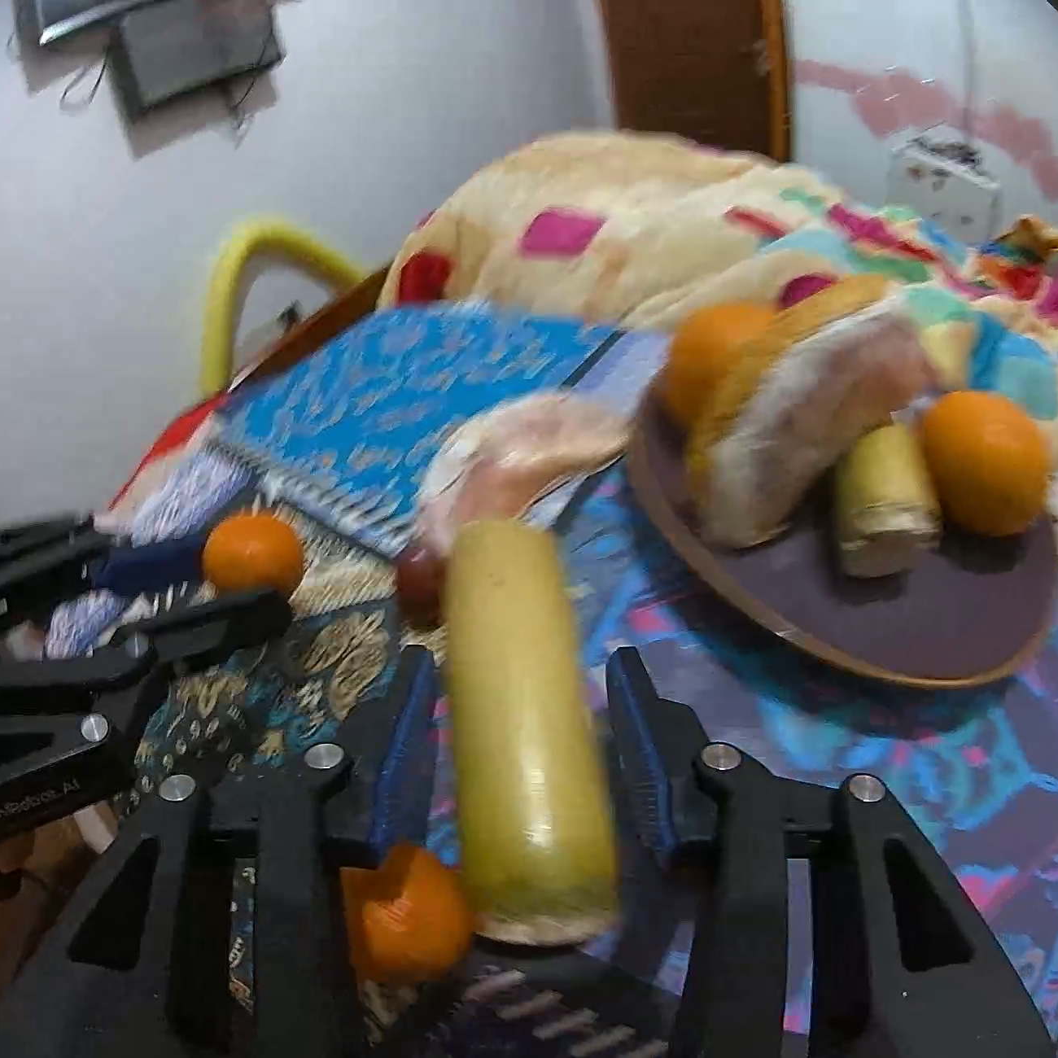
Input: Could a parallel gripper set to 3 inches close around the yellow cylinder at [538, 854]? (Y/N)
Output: Y
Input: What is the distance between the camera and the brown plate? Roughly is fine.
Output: 6 inches
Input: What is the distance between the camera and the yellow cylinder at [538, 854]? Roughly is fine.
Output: 3 inches
